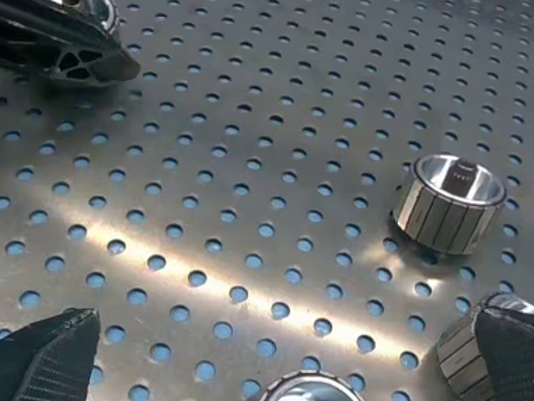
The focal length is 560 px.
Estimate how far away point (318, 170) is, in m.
0.235
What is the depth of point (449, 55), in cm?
30.7
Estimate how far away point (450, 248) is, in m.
0.205
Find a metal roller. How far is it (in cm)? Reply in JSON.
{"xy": [450, 199], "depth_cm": 19.5}
